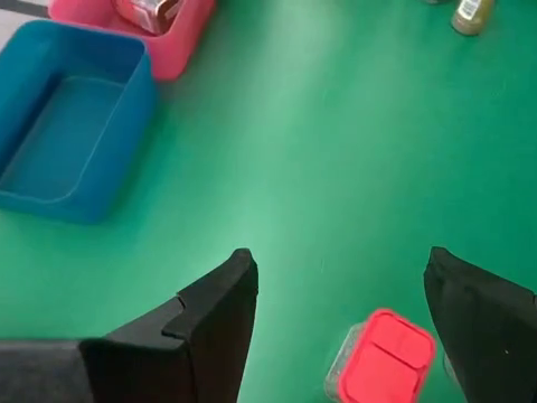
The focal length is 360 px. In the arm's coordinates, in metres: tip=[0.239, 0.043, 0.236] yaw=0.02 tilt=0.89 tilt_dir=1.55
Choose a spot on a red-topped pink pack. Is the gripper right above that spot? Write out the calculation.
Red-topped pink pack: pixel (386, 357)
Where the gripper would land: (307, 367)
Gap right in the image: about 0.047 m
Gap up in the image: about -0.005 m (measured parallel to the ground, though from here the point appears above the landing spot)
Image right, in the arm's axes = (cos(yaw), sin(yaw)) = (cos(0.02), sin(0.02)) = (1.000, 0.020)
Image up, in the arm's axes = (-sin(yaw), cos(yaw)) = (-0.020, 1.000)
Move = gap right * image right + gap up * image up = 0.047 * (1.000, 0.020) + (-0.005) * (-0.020, 1.000) = (0.047, -0.004) m
Target = tip + move = (0.239, 0.043) + (0.047, -0.004) = (0.286, 0.039) m
Length of the move = sqrt(0.047^2 + (-0.004)^2) = 0.047 m
Lined up (within 0.02 m)? 0.047 >= 0.02, so no
